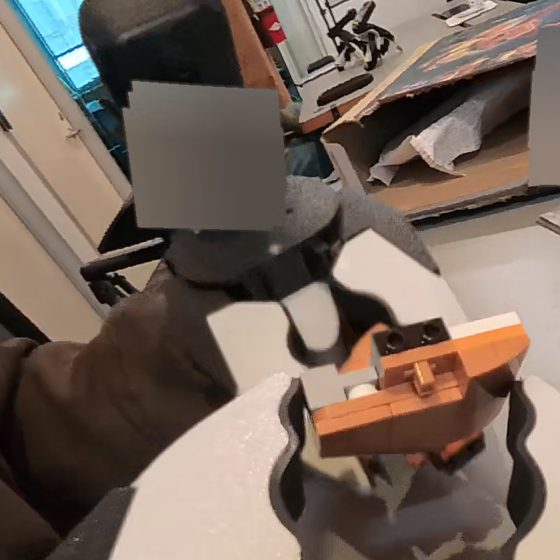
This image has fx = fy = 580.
how about the spot at (270, 516), is it farther than 140 millimetres from the camera
Yes or no?
no
The sleeve seen at (76, 399) — depth?
372 millimetres
Verify: the spot at (416, 25) has smaller depth from the camera than the spot at (346, 504). Yes or no?
no
Depth to the spot at (374, 554), please.
219 millimetres
